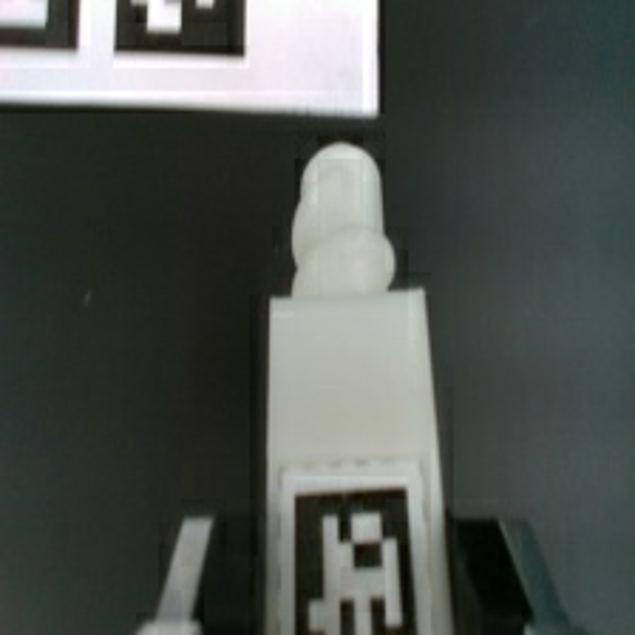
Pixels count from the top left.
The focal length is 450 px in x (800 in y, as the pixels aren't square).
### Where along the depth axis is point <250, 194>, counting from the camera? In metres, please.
0.168 m.

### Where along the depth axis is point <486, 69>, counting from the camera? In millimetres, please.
175 mm.

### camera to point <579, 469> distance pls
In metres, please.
0.170 m.

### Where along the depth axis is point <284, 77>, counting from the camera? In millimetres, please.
171 mm.

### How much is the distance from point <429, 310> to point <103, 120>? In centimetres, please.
12.8 cm.

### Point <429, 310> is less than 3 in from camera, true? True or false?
False.

